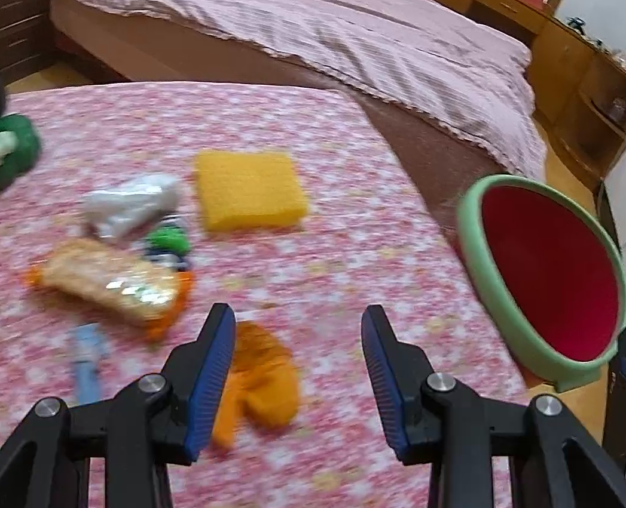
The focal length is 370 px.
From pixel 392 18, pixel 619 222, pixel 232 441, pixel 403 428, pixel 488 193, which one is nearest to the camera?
pixel 403 428

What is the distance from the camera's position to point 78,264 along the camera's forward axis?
187 mm

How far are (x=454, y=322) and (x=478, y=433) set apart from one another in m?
0.20

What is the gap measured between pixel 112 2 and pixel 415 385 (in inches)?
53.42

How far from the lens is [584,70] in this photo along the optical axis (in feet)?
5.95

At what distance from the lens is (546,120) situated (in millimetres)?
2237

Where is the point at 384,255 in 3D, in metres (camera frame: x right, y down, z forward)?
(0.055, 0.001, 0.281)

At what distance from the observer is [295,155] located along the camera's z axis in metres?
0.33

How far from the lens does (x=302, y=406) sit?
0.20 meters

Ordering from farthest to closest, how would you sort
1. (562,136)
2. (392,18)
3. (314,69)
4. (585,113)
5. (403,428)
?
(562,136), (585,113), (392,18), (314,69), (403,428)

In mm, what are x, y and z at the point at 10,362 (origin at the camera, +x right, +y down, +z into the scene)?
(-176, 70, 155)

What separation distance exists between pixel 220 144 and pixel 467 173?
0.56 m

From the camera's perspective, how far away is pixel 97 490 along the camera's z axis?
0.436 feet

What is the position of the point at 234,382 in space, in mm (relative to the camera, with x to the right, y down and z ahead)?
(-40, 67, 180)

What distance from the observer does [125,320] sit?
19.6 cm

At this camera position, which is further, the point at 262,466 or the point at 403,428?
the point at 262,466

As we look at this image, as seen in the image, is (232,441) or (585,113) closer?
(232,441)

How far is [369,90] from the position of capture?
0.71m

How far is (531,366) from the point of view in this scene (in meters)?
0.26

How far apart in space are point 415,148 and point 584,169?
1.94 meters

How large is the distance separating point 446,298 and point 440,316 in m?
0.02

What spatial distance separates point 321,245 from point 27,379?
221 millimetres

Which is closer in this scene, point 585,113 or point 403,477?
point 403,477
